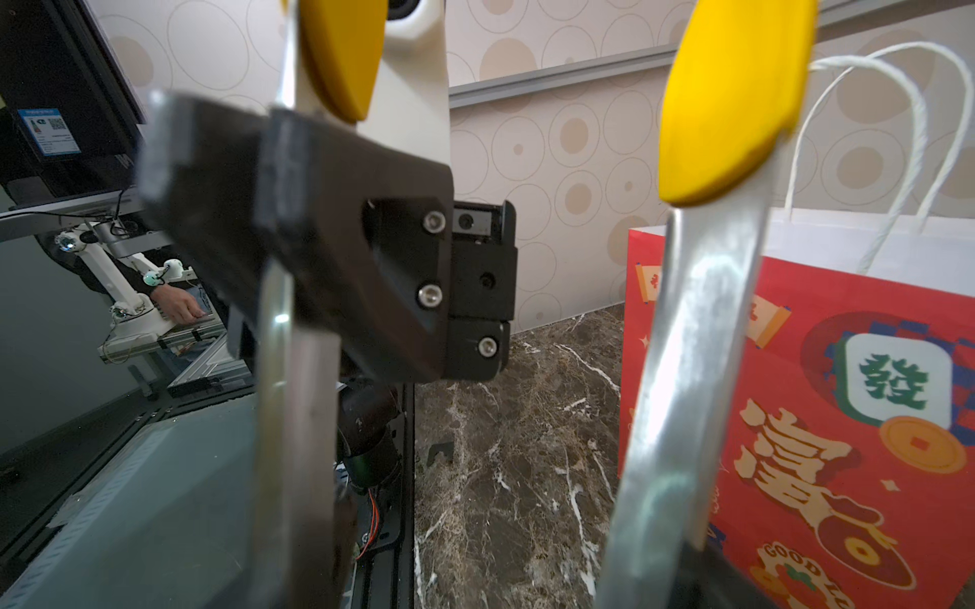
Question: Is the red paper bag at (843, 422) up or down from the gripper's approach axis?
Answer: Down.

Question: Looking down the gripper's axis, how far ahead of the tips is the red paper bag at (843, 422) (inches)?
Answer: 3.2 inches.

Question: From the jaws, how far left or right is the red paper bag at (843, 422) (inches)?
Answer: 7.8 inches to the right.

